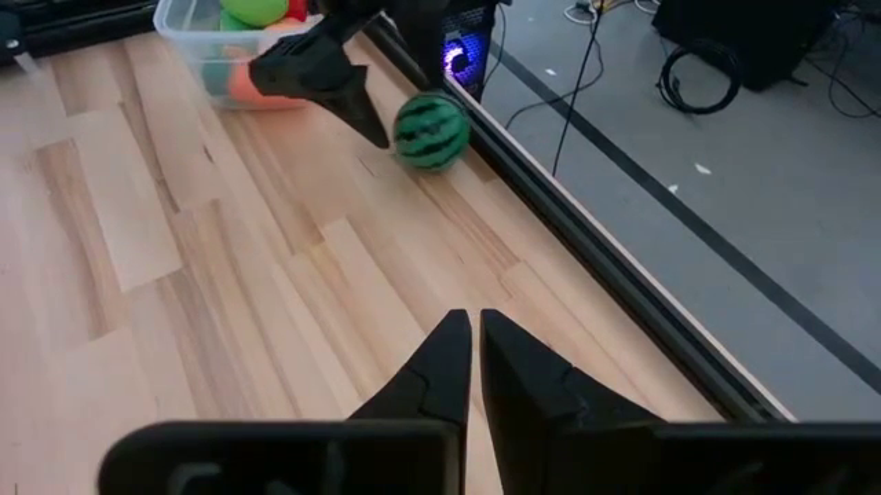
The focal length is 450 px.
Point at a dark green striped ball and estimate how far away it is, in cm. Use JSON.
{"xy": [430, 121], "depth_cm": 35.2}
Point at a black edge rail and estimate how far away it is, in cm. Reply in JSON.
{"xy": [741, 404], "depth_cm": 27.4}
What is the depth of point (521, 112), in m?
1.71
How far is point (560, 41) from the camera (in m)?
2.00
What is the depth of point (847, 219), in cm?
151.1
